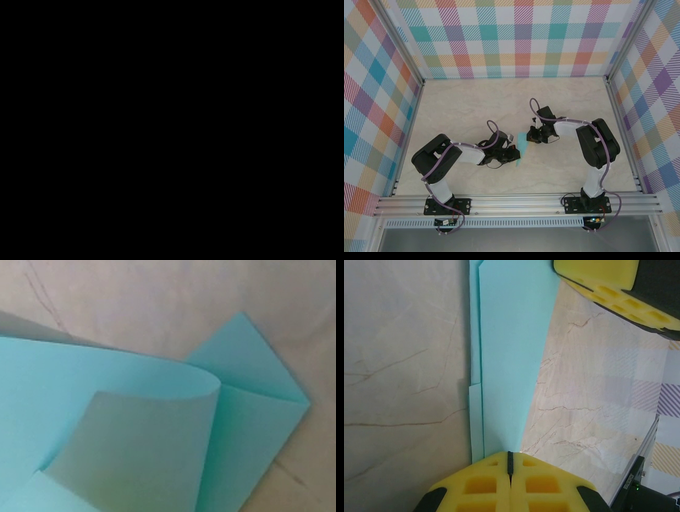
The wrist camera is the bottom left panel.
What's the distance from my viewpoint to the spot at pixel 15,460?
10 centimetres
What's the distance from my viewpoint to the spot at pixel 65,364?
9 centimetres
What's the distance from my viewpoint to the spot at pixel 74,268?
8 centimetres
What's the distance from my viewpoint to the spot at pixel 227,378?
7 centimetres
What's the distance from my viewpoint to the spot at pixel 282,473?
7 centimetres
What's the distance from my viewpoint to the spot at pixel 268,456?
7 centimetres
